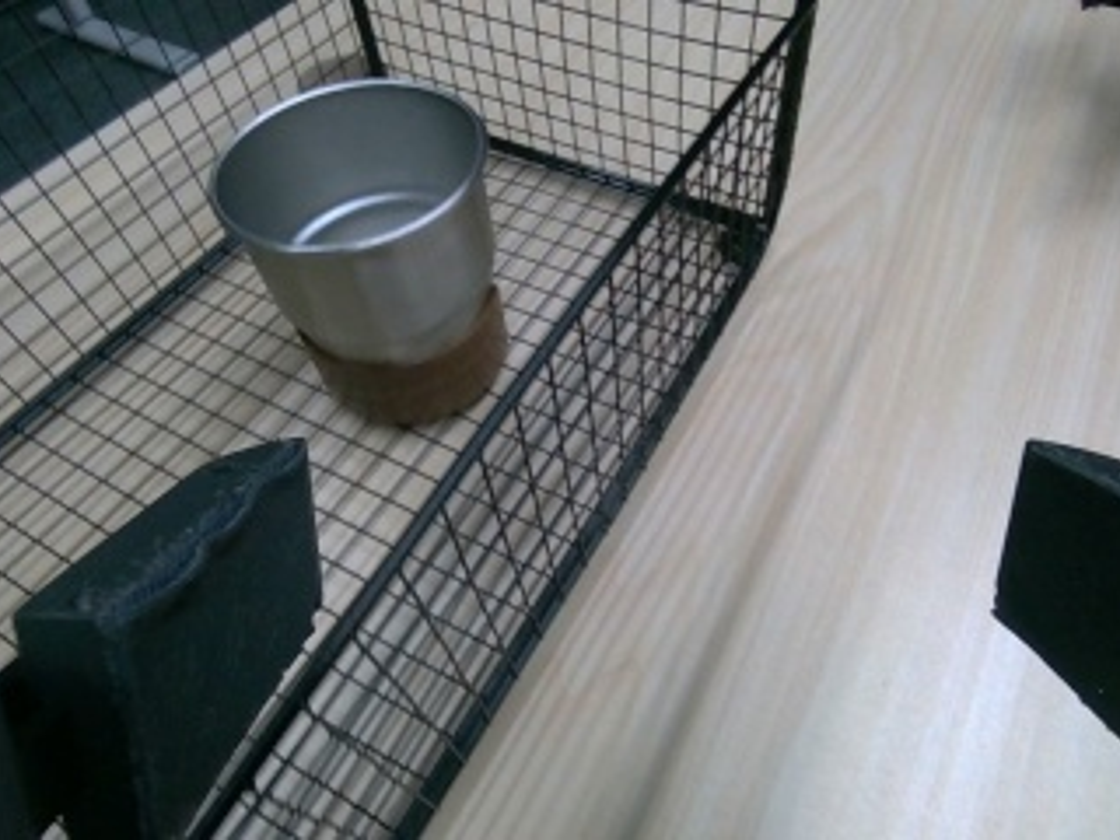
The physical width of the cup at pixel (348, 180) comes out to 6 centimetres.
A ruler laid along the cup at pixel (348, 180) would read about 11 centimetres.
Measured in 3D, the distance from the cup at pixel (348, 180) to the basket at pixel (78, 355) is 14 centimetres.
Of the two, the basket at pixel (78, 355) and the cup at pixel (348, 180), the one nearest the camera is the cup.
